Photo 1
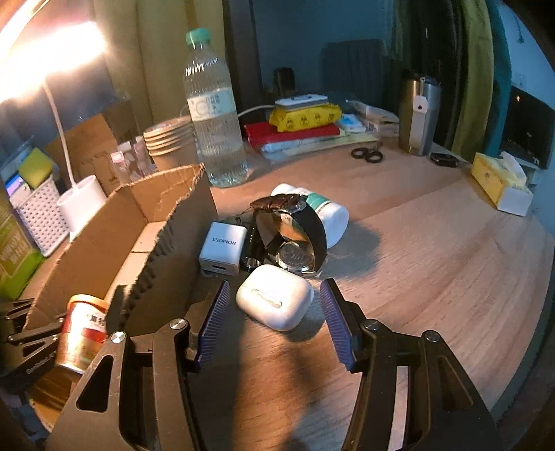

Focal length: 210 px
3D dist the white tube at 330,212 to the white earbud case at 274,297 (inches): 3.3
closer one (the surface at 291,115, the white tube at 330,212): white tube at 330,212
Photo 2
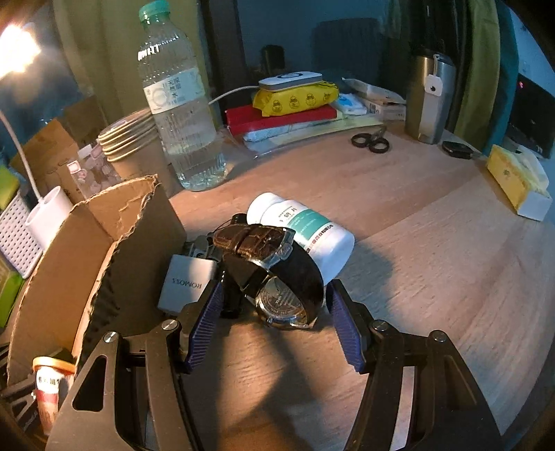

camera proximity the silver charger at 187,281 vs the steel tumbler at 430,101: silver charger
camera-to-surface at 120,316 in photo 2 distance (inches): 3.5
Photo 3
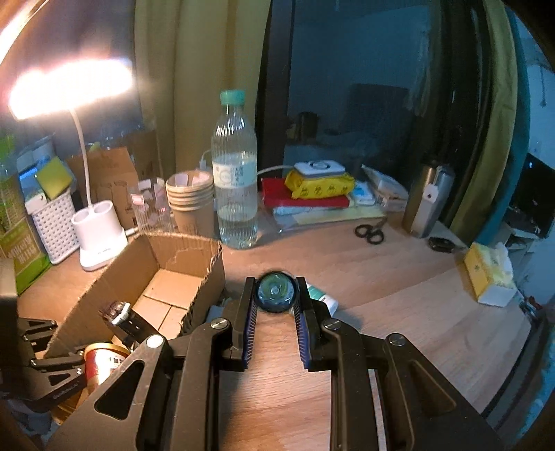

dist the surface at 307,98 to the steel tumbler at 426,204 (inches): 15.7
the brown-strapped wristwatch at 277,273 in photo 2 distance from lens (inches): 3.6
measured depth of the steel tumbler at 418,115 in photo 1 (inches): 10.8
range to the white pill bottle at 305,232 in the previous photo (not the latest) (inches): 5.1
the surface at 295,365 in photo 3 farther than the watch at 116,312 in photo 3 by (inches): 2.4
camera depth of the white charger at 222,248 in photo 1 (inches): 7.1
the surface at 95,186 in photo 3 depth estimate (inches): 11.6
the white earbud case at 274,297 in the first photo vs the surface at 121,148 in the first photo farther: surface at 121,148 in the first photo
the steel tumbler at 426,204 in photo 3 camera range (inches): 12.8
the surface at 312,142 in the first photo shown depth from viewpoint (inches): 15.3
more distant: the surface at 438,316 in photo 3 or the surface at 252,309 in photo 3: surface at 438,316 in photo 3
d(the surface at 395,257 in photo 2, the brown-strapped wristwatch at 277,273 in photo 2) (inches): 4.5
